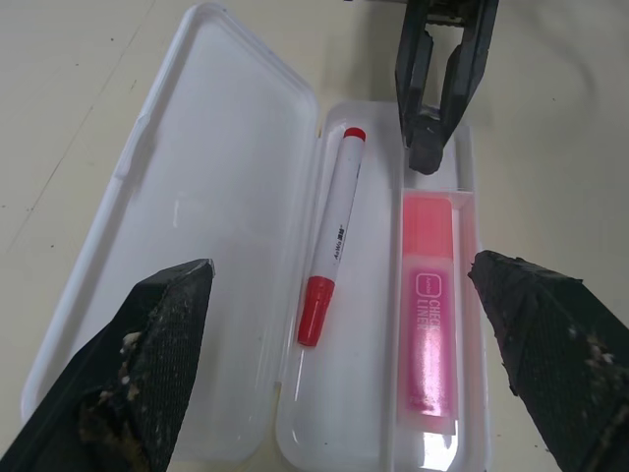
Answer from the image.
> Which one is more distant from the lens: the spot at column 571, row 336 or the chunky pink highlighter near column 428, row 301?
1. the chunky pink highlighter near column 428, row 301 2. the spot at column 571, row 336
1
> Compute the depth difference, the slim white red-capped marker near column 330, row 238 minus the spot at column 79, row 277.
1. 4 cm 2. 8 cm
2
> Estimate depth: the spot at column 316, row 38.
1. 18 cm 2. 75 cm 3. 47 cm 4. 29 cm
4
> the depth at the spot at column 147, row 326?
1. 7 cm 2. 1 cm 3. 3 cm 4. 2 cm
1
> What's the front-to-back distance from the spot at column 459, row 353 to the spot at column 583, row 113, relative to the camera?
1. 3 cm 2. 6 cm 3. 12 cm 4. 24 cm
2
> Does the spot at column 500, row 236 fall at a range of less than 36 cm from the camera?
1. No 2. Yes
2
